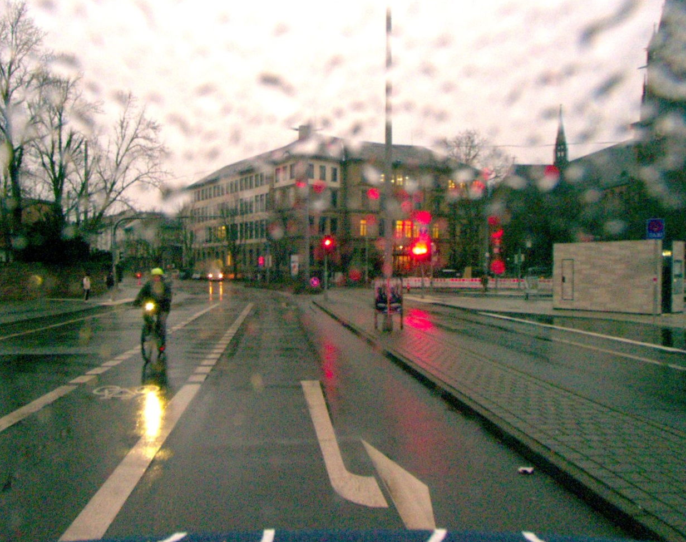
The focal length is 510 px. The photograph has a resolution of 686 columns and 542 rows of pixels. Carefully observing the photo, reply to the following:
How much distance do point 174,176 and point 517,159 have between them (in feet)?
160

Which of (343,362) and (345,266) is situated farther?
(345,266)

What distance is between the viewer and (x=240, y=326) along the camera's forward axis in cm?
1574

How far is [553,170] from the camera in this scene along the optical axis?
7507 cm

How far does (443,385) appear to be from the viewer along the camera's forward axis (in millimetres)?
7049

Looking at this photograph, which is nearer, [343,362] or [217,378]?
[217,378]

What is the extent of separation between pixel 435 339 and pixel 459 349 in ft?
5.22

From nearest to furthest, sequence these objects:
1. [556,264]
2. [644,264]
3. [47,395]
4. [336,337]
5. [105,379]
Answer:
[47,395] < [105,379] < [336,337] < [644,264] < [556,264]

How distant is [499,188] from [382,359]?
61.1 meters

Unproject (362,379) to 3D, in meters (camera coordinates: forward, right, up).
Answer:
(7.92, 0.24, -1.68)

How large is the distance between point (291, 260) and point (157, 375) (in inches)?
2796

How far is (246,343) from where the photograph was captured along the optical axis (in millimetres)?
12129

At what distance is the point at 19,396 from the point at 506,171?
68027mm

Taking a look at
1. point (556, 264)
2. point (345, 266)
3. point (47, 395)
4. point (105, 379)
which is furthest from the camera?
point (345, 266)

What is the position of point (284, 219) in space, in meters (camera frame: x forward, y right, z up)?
(72.55, -8.90, 7.40)

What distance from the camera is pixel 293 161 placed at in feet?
259

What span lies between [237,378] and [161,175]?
105ft

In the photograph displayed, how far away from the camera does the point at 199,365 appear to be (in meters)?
9.10

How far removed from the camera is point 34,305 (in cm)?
2393

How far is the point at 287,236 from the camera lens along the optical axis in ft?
233

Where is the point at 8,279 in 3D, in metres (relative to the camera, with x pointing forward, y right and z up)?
(27.03, -19.63, -0.50)

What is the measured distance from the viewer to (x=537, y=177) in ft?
246

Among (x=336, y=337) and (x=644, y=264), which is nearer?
(x=336, y=337)
